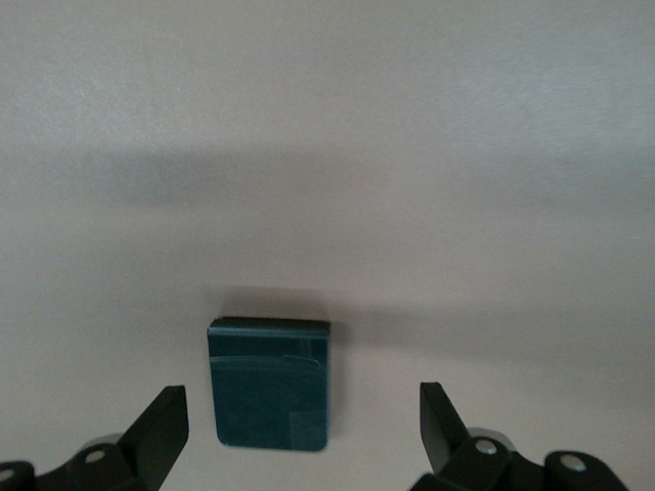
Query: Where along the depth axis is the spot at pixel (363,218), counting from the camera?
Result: approximately 21.9cm
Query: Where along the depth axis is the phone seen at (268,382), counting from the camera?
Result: approximately 22.9cm
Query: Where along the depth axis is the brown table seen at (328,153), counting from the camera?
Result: approximately 21.2cm
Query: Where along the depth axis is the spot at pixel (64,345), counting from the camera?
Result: approximately 25.5cm
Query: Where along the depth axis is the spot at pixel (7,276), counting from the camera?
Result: approximately 24.5cm
